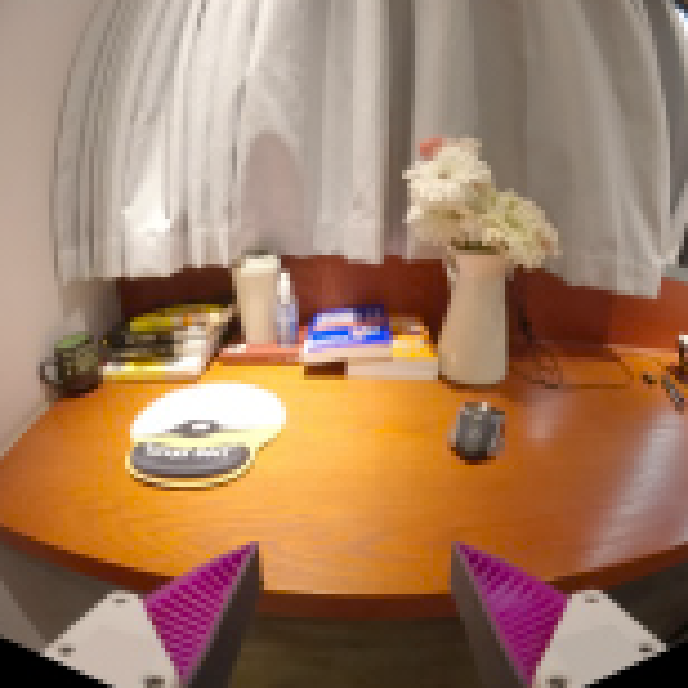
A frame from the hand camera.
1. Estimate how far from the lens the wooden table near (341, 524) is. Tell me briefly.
It's roughly 35.4 centimetres from the lens.
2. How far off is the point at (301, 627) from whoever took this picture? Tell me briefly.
I'd estimate 91.7 centimetres.
